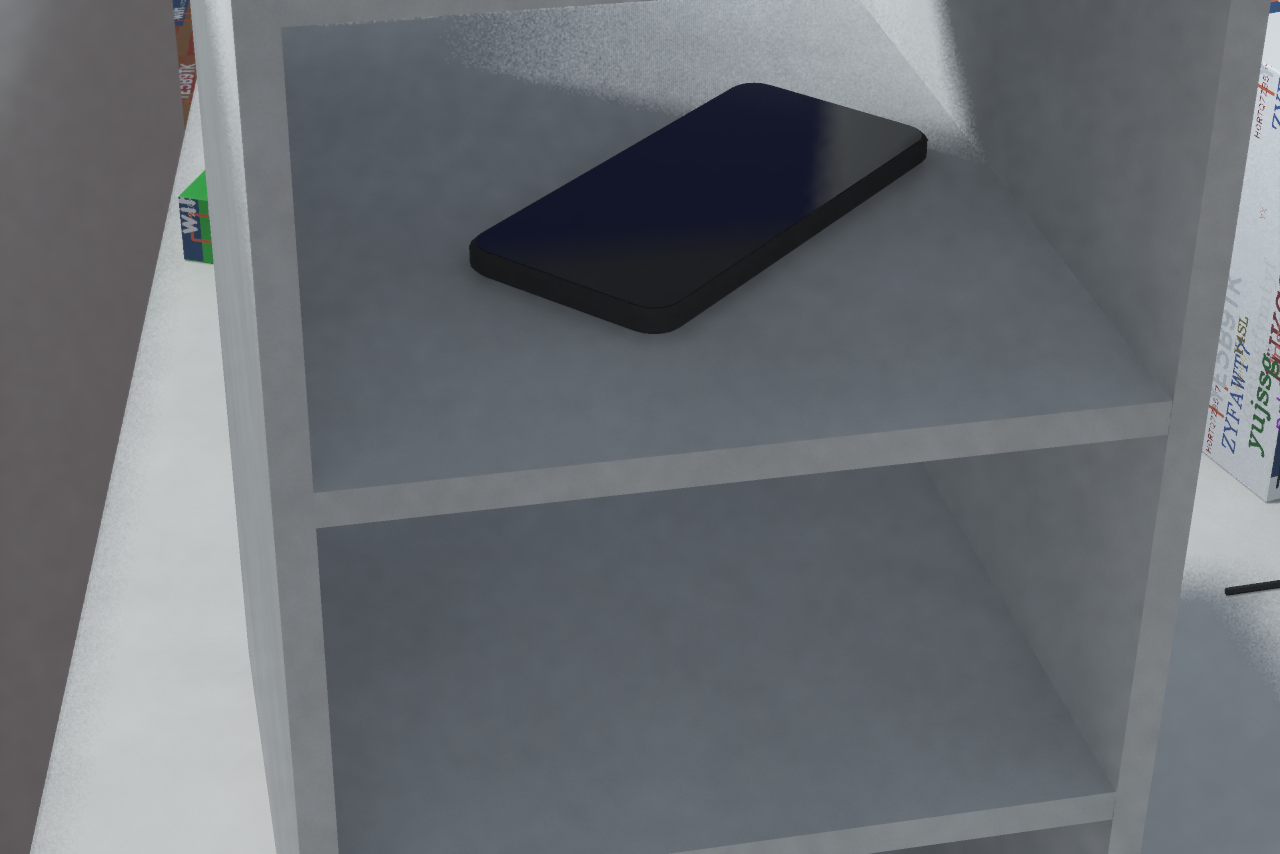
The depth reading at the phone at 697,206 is 73.3 centimeters.
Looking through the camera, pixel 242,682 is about 100.3 centimeters away.
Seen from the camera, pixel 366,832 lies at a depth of 70.7 centimeters.
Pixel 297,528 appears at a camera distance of 61.7 centimeters.
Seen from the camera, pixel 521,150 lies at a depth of 78.4 centimeters.
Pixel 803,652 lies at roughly 78.3 centimeters from the camera.
